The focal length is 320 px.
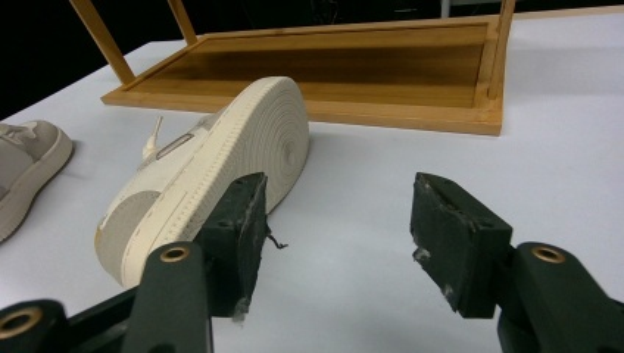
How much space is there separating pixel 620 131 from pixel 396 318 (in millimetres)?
195

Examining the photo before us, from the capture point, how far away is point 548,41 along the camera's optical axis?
0.313 meters

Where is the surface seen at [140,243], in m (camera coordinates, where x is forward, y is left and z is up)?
(0.120, 0.064, -0.025)

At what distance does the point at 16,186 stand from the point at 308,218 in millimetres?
252

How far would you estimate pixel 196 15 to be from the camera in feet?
5.004

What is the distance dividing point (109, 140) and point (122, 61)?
15.3 cm

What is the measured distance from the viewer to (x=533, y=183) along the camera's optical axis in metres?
0.189

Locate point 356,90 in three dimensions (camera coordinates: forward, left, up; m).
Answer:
(0.307, -0.044, 0.082)

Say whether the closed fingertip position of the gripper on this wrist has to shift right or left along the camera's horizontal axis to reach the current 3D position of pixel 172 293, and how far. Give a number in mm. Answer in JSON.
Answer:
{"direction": "left", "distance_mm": 33}

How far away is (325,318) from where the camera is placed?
0.506 ft

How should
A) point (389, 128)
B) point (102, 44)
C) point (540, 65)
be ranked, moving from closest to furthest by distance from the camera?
1. point (389, 128)
2. point (540, 65)
3. point (102, 44)

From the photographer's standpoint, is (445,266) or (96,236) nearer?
(445,266)

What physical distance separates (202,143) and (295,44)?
1.042ft

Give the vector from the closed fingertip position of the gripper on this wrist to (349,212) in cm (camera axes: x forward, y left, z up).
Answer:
(8.9, -1.5, -1.6)

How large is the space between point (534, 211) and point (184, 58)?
493 mm

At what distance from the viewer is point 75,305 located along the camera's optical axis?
18.9 centimetres

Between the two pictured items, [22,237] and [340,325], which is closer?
[340,325]

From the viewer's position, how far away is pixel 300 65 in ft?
1.252

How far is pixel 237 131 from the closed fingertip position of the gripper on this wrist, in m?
0.077

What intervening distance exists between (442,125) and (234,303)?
0.214m

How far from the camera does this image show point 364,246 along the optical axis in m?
0.181

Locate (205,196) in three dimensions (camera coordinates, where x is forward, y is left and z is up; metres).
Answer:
(0.137, 0.046, -0.009)

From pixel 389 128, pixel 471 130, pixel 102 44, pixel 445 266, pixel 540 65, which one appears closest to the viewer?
pixel 445 266

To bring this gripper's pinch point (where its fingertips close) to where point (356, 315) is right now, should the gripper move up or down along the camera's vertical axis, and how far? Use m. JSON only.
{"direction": "down", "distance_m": 0.060}

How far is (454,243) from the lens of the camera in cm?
7.7

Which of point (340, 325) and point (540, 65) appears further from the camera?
point (540, 65)

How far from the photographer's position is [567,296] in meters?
0.054
